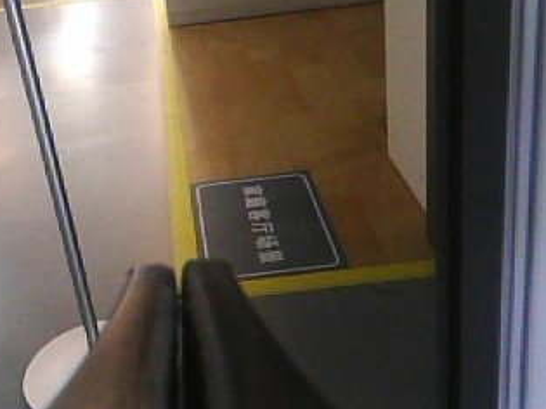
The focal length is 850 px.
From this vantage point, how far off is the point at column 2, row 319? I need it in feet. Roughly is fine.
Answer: 6
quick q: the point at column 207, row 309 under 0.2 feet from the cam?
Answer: no
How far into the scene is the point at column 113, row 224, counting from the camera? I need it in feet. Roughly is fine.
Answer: 7
